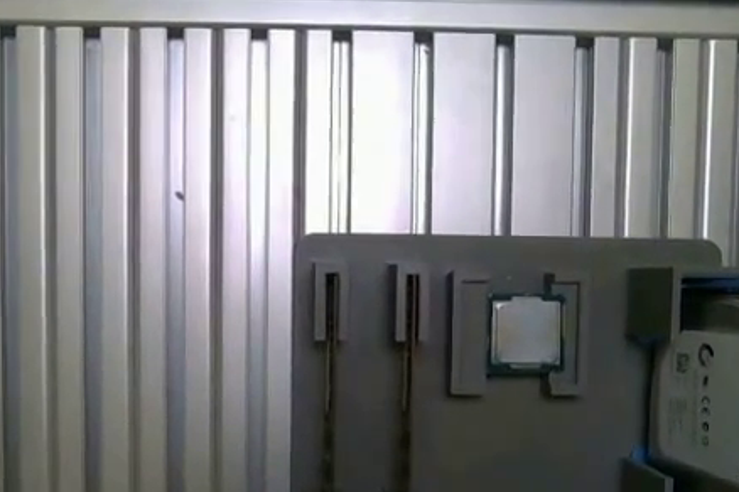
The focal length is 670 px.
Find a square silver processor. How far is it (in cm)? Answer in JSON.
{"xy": [527, 324], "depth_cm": 30.7}
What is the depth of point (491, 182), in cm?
32.2
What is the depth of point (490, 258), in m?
0.317
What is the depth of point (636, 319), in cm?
31.2
